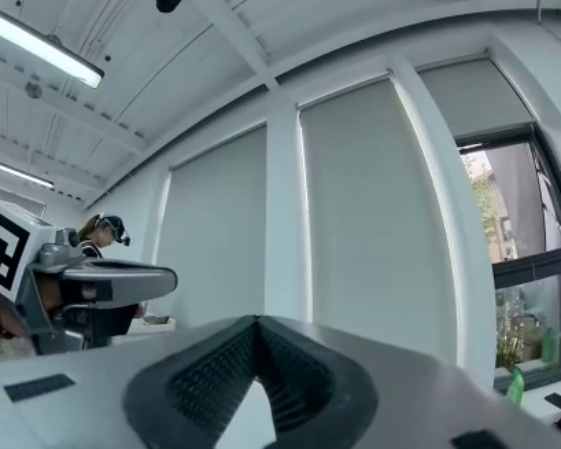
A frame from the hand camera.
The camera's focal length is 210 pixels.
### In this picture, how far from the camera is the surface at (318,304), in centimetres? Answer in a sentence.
The range from the camera to the surface at (318,304) is 118.0 cm.

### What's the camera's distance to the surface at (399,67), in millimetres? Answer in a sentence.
The distance between the lens and the surface at (399,67) is 1034 mm.

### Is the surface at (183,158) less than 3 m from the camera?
Yes.

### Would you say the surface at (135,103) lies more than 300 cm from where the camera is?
No.

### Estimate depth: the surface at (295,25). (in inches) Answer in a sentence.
The surface at (295,25) is at a depth of 45.8 in.

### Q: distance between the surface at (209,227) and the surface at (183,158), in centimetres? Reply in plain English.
Straight-line distance, the surface at (209,227) to the surface at (183,158): 101.0 cm.

